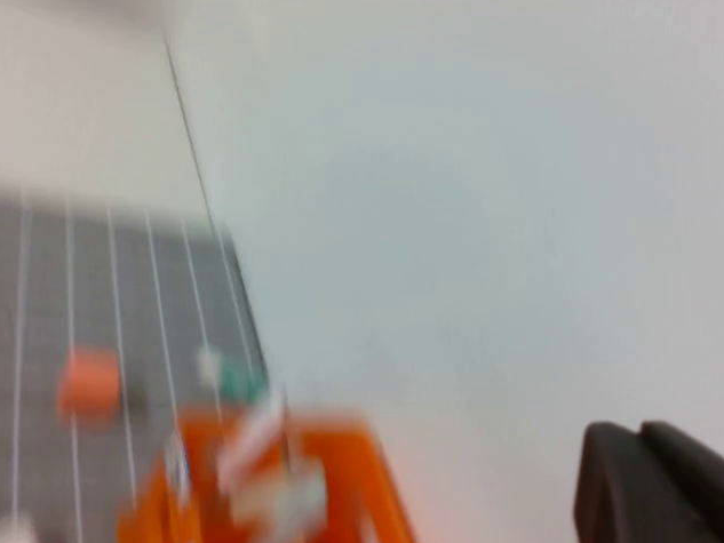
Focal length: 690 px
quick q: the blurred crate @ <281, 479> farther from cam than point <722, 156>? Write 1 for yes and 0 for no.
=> 1
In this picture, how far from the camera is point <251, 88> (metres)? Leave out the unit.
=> 0.793
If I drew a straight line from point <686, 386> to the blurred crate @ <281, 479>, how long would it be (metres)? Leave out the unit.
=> 0.227
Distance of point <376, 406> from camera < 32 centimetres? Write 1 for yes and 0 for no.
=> 0
